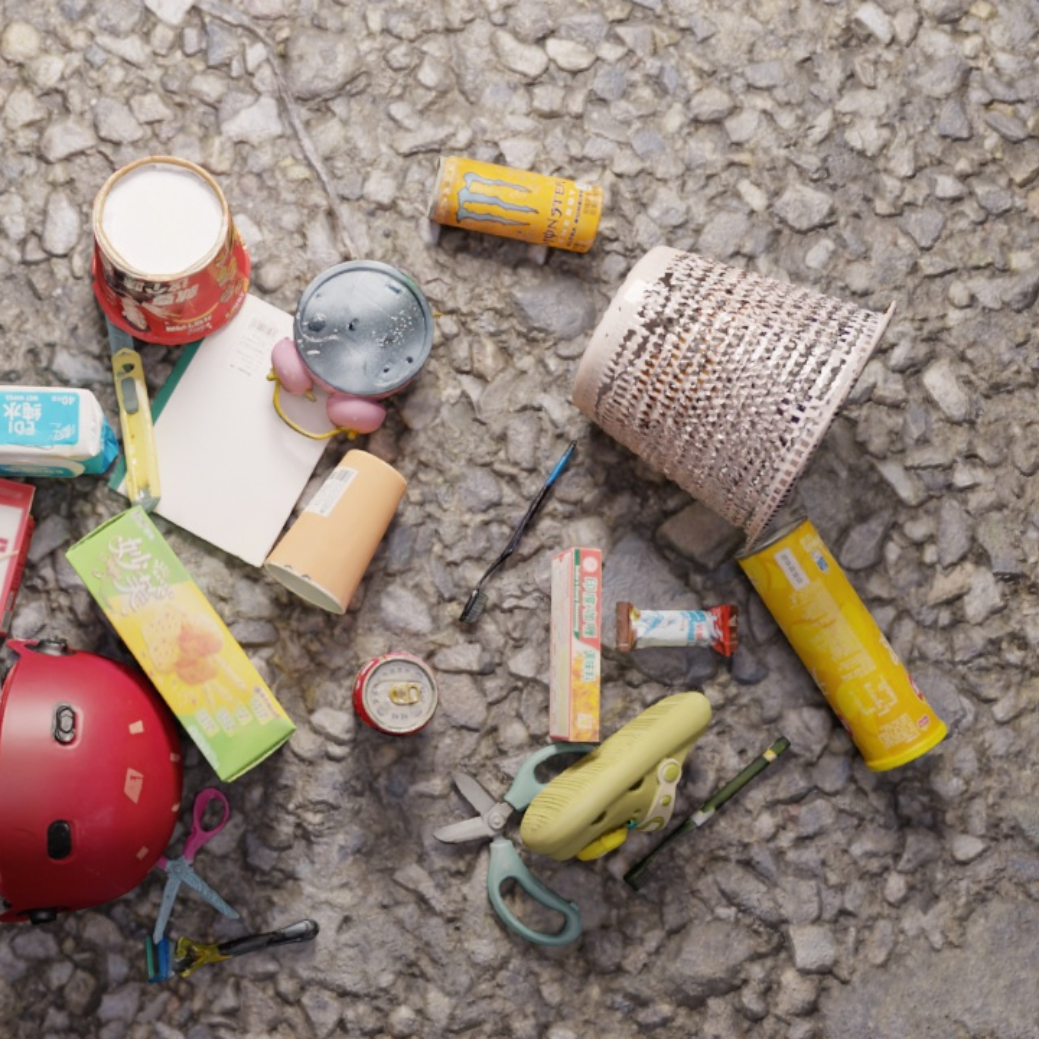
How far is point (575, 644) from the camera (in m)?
1.08
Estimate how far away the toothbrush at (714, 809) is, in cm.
111.8
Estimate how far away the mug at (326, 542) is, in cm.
110.3
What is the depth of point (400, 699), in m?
1.04
